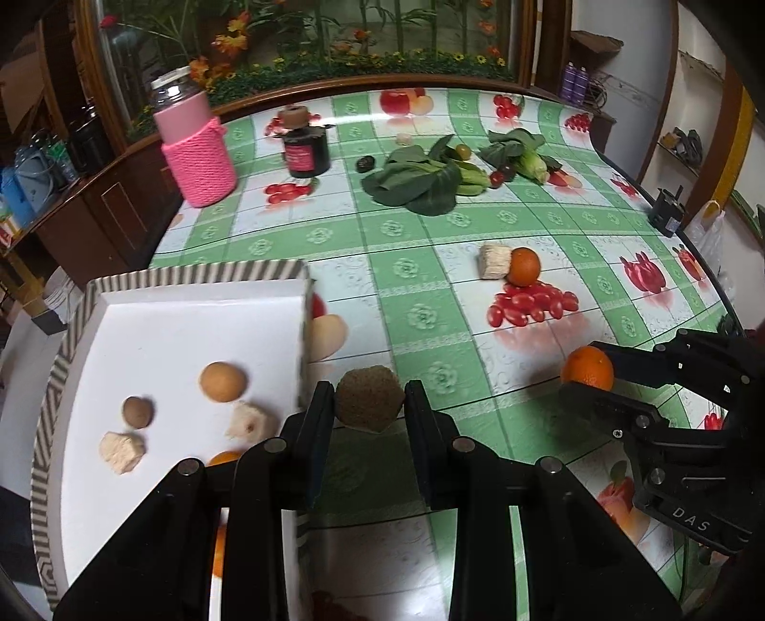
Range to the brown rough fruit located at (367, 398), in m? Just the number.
0.110

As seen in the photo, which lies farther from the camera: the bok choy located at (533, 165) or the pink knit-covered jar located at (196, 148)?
bok choy

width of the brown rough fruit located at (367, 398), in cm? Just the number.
2.7

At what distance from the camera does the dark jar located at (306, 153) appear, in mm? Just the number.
312

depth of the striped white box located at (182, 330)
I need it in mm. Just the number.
201

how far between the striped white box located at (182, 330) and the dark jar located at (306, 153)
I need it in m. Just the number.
0.245

